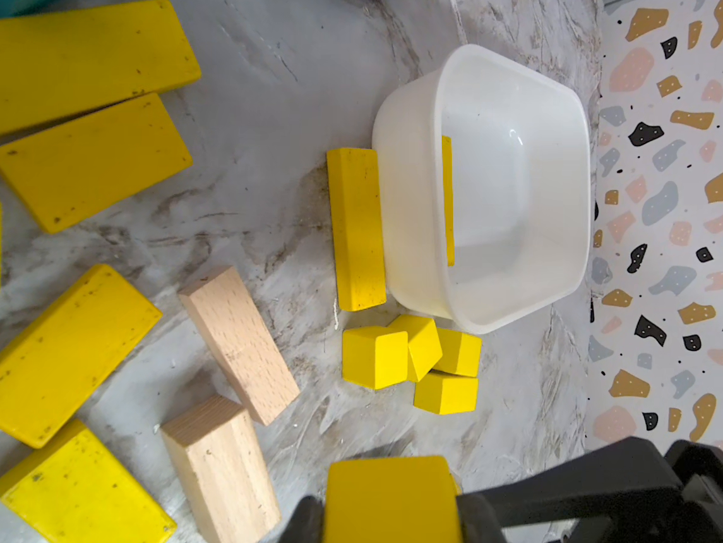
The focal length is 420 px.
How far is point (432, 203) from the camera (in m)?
0.23
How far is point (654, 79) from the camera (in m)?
0.62
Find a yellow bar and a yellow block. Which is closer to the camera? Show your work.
Yellow bar: at (353, 225), depth ≈ 25.1 cm
Yellow block: at (388, 512), depth ≈ 8.8 cm
Compare the depths: 8.8 < 25.1
Answer: yellow block
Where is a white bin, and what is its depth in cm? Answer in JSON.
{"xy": [516, 79], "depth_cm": 30.1}
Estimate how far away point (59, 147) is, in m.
0.15
